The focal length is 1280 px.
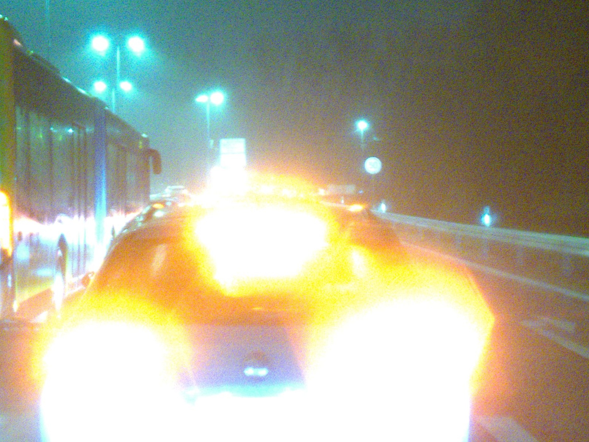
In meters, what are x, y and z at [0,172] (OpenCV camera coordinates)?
(-2.48, -0.40, 10.77)

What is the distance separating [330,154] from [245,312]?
2.21 feet

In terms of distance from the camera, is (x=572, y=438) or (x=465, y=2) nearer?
(x=572, y=438)

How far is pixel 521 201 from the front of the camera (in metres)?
46.1

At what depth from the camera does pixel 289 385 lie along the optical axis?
4717mm

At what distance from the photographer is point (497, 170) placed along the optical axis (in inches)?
2305

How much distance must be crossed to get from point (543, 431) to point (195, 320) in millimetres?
4365

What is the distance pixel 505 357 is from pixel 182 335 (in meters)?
8.09

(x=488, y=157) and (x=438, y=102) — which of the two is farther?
(x=438, y=102)

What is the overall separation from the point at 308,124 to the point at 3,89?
6.61 metres

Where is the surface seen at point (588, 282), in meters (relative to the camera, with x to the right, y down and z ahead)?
(5.13, 1.07, 22.51)

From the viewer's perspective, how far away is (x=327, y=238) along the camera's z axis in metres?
5.06

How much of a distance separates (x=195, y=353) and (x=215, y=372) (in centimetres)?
10

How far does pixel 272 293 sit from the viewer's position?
479 cm

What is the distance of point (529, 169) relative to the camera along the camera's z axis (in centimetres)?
4741

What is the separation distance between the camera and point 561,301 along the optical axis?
18.7 m

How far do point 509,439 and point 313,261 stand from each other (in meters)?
3.72

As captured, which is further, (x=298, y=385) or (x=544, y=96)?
(x=544, y=96)

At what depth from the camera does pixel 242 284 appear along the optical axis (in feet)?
15.7

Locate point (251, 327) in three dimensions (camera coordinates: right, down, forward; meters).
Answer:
(-0.16, 0.39, 4.76)

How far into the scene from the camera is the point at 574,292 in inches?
797

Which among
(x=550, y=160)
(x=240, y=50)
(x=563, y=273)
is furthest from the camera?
(x=550, y=160)

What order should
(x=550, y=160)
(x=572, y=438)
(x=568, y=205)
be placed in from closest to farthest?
(x=572, y=438) < (x=568, y=205) < (x=550, y=160)
